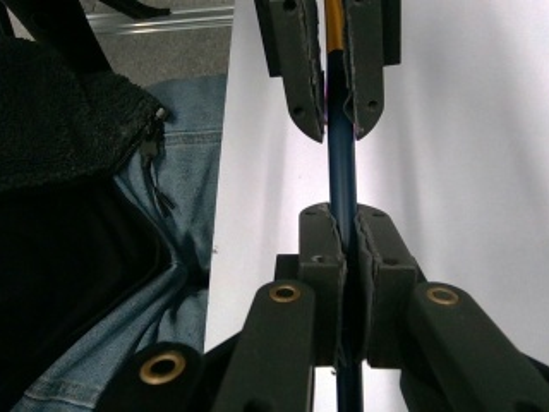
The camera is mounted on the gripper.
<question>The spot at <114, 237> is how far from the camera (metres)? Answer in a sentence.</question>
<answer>From the viewpoint of this photo, the spot at <114, 237> is 0.294m away.</answer>
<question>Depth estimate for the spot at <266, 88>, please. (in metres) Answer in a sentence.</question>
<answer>In camera coordinates, the spot at <266, 88> has a depth of 0.223m.</answer>
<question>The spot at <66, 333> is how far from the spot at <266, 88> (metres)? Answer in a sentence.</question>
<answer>The distance of the spot at <266, 88> from the spot at <66, 333> is about 0.212m.</answer>
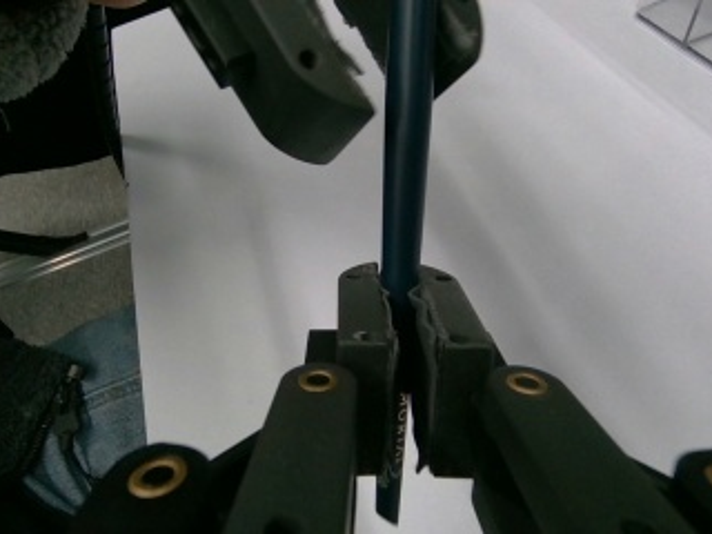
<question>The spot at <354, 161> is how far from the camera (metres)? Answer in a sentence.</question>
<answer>From the viewpoint of this photo, the spot at <354, 161> is 0.259m away.</answer>
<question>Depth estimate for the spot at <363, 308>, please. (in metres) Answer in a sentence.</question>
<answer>In camera coordinates, the spot at <363, 308> has a depth of 0.084m.</answer>
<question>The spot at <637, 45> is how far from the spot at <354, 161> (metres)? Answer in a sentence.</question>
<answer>The distance of the spot at <354, 161> from the spot at <637, 45> is about 0.166m.</answer>
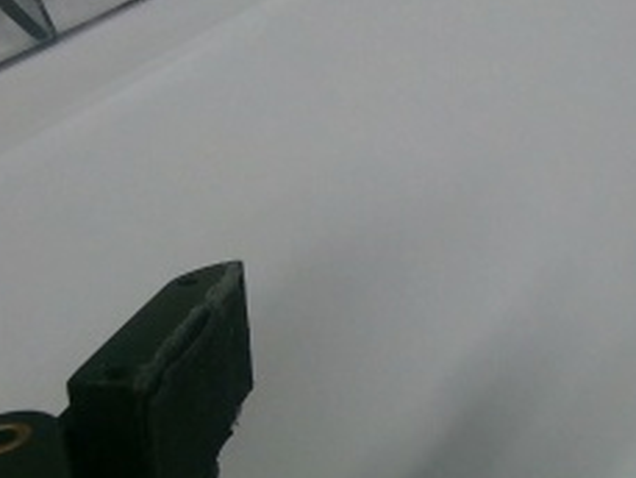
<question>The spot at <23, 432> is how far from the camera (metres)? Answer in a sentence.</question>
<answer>From the viewpoint of this photo, the spot at <23, 432> is 0.069m away.</answer>
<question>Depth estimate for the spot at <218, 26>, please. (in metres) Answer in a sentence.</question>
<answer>In camera coordinates, the spot at <218, 26> has a depth of 0.259m.</answer>
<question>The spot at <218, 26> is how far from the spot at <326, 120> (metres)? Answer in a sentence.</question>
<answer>The distance of the spot at <326, 120> from the spot at <218, 26> is about 0.069m.</answer>
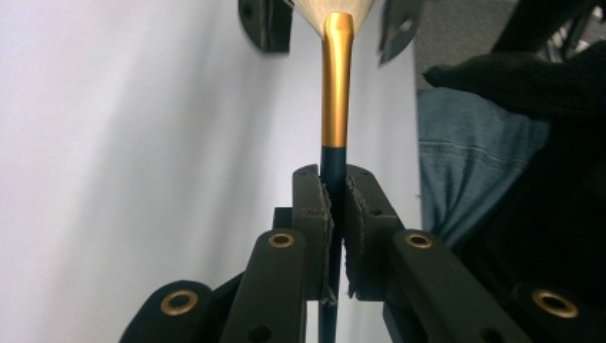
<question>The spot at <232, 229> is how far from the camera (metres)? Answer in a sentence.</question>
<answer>From the viewpoint of this photo, the spot at <232, 229> is 0.190m away.</answer>
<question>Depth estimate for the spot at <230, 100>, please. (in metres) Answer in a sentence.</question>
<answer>In camera coordinates, the spot at <230, 100> has a depth of 0.220m.</answer>
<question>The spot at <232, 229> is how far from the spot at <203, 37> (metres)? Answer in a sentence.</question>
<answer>The distance of the spot at <203, 37> from the spot at <232, 229> is about 0.149m.</answer>
